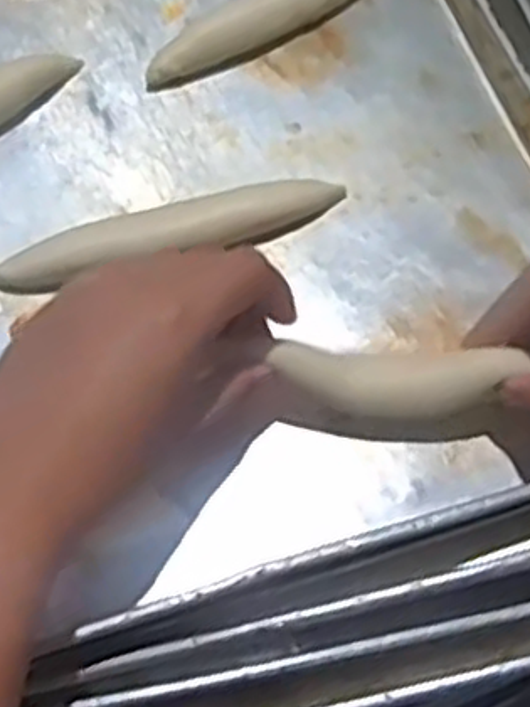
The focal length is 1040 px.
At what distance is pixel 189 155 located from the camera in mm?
495

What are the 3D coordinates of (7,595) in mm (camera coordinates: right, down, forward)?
(-75, 70, 309)

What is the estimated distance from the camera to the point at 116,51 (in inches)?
20.50

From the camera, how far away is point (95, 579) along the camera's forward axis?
39.7 centimetres

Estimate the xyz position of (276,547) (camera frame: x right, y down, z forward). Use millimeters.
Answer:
(8, 130, 714)

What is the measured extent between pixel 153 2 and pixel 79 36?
0.044m

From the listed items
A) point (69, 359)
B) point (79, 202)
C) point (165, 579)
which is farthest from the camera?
point (165, 579)

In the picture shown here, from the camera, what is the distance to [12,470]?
12.79 inches

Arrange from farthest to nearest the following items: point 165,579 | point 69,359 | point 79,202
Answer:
1. point 165,579
2. point 79,202
3. point 69,359

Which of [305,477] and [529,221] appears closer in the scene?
[529,221]

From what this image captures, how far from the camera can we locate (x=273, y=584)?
395 millimetres

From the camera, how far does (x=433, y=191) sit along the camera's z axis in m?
0.489

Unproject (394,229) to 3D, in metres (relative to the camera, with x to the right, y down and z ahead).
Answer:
(0.060, -0.058, 0.480)

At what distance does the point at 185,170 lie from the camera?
0.491 m

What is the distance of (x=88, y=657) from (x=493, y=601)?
15.4 centimetres

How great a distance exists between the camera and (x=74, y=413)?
335mm

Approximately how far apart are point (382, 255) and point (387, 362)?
77mm

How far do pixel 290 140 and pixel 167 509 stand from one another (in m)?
0.192

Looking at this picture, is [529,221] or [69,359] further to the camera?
[529,221]

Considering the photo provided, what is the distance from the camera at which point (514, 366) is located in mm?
411

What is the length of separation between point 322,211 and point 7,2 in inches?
8.17

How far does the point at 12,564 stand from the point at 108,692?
102 millimetres
